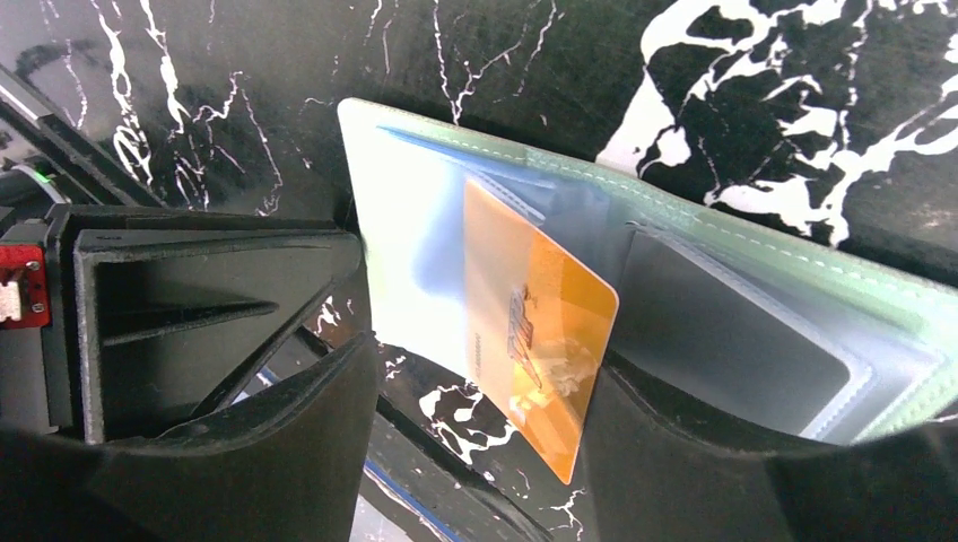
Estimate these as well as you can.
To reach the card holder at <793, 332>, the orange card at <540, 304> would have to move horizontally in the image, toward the right.
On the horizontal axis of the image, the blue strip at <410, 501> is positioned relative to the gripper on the left.
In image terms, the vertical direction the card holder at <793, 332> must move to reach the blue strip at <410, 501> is down.
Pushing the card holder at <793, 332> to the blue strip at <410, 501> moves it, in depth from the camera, farther
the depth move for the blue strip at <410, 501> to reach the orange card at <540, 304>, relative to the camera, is closer
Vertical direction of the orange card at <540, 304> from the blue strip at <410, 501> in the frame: up
